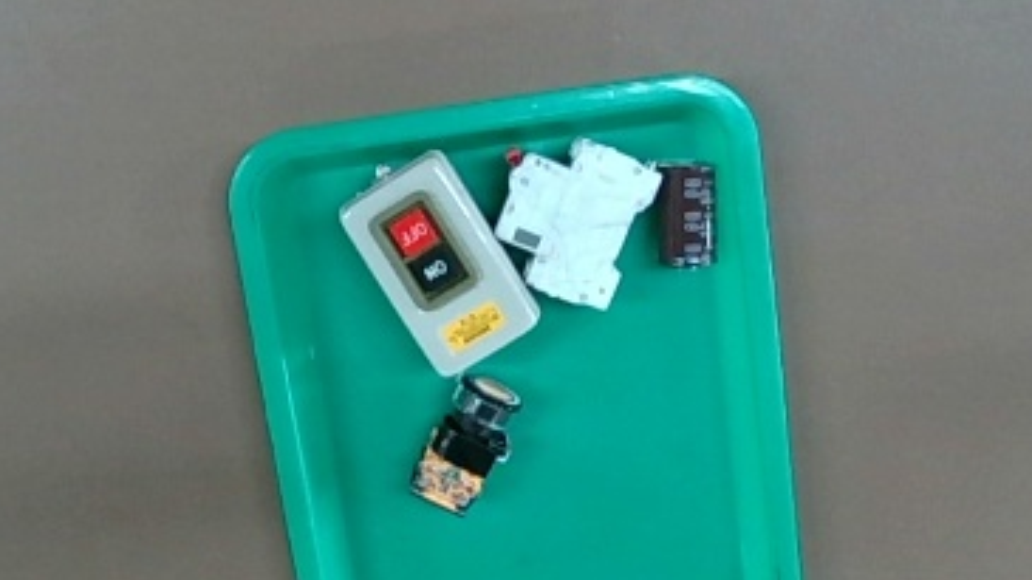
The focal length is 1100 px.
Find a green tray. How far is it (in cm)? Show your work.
Location: (623, 567)
Opposite edges: (272, 444), (781, 373)
Apparent size = √((781 - 272)² + (444 - 373)²) = 514 px
Physical size ≈ 26.8 cm
Distance = focal length × physical size / apparent size = 1100 × 26.8 / 514 = 57.4 cm
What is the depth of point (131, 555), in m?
0.605
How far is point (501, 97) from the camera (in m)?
0.563
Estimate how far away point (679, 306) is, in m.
0.580
